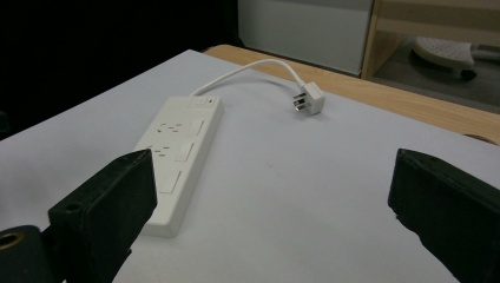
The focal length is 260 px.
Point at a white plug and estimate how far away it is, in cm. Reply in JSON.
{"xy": [309, 100], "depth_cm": 34.9}
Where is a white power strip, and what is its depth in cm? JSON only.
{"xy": [179, 133], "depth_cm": 32.9}
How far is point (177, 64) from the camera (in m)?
0.54
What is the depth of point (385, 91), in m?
0.42
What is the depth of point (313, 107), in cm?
34.9
